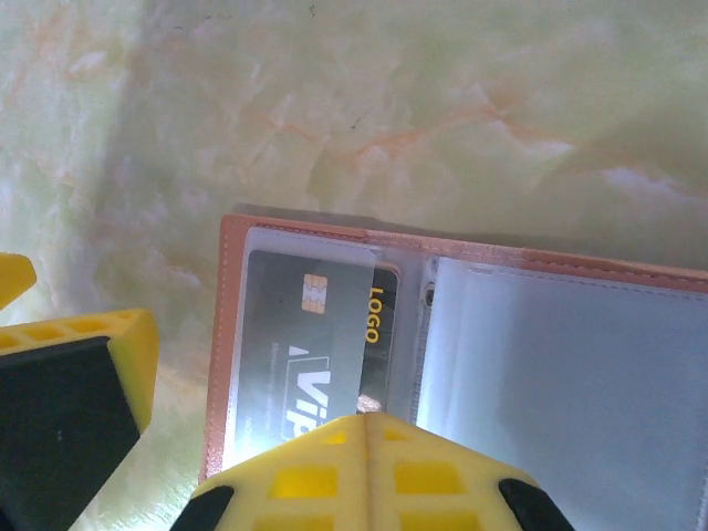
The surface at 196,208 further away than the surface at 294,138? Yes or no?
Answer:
yes
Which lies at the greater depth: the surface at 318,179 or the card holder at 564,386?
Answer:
the surface at 318,179
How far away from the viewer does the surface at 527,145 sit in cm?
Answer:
10.7 cm
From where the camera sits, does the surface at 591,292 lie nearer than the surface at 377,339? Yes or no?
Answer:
yes
